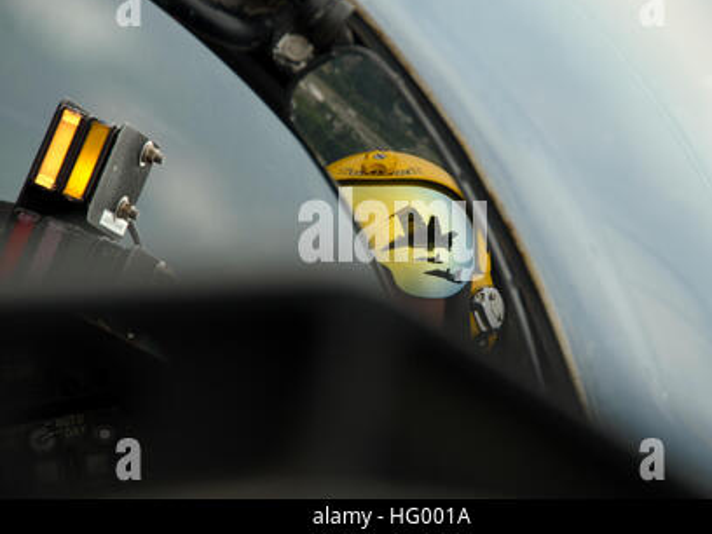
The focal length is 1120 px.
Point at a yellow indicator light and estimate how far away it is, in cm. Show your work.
Pixel: (58, 149)
Opposite edges: (42, 185), (72, 110)
Apparent size = √((72 - 42)² + (185 - 110)²) = 81 px
Real size ≈ 4.5 cm
Distance from the camera = focal length · real size / apparent size = 1120 · 4.5 / 81 = 62.2 cm
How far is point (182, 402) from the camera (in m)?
0.568
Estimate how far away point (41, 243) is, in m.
0.606
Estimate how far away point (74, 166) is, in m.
0.627
